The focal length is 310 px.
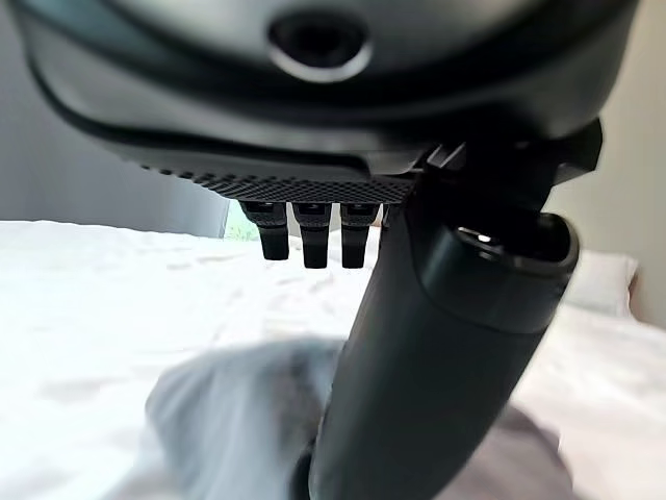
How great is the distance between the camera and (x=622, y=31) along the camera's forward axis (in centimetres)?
4.6

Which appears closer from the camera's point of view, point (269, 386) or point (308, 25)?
point (308, 25)

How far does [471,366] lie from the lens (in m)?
0.07

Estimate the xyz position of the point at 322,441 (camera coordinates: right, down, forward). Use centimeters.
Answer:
(-0.8, 5.4, 9.6)

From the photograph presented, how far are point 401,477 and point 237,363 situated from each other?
12.3cm

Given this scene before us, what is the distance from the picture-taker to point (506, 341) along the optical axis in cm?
6.9

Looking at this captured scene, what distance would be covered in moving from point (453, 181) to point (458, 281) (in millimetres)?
22

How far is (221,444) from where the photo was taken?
14.3cm

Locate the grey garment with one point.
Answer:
[224,417]

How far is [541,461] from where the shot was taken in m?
0.17

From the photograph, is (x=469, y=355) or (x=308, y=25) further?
(x=469, y=355)

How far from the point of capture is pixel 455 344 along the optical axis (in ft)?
0.22

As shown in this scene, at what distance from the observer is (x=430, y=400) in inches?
2.92

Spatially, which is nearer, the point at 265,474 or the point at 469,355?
the point at 469,355

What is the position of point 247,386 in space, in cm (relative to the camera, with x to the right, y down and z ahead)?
(-5.2, 6.5, 16.5)

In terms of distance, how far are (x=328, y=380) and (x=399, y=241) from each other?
0.356 feet

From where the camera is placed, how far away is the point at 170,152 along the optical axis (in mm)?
63

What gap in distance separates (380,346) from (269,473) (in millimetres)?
85
